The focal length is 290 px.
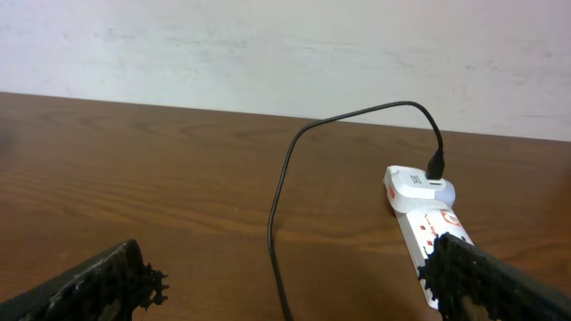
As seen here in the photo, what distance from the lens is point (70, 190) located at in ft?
1.24

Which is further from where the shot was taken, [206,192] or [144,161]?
[144,161]

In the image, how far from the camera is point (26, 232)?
31.4 cm

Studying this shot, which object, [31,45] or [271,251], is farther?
[31,45]

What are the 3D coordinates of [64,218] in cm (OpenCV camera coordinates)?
(-25.4, 7.0, 33.3)

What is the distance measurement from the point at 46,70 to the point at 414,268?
0.79m

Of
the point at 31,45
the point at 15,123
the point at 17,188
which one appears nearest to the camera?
the point at 17,188

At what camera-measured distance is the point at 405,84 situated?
1.852 ft

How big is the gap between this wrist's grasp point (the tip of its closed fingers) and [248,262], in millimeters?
213

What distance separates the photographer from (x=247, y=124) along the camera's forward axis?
22.60 inches

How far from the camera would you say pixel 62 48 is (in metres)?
0.60

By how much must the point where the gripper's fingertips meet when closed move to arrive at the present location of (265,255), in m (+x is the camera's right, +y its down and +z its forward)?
(-0.018, 0.066, 0.207)

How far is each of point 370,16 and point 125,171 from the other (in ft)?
1.57

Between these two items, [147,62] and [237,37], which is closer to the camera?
[237,37]

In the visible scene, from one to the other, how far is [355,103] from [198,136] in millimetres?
318

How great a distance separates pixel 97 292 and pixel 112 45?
2.122 ft

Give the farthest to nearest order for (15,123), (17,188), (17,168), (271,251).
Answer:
(15,123) → (17,168) → (17,188) → (271,251)

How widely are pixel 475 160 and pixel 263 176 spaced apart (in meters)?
0.37

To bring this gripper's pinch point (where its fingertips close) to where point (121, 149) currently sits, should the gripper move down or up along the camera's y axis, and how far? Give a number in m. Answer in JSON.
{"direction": "up", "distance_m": 0.051}

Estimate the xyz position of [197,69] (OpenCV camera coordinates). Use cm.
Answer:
(-17.4, -18.4, 59.0)

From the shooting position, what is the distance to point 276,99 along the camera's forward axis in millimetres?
607

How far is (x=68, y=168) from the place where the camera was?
42.1 centimetres

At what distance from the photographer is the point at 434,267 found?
8.7 centimetres

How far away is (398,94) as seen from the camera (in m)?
0.57

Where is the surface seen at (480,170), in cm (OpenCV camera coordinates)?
(32.1, 1.9, 46.7)

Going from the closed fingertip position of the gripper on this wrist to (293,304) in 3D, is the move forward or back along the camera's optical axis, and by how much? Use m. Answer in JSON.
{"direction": "forward", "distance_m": 0.162}

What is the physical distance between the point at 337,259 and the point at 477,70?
472 millimetres
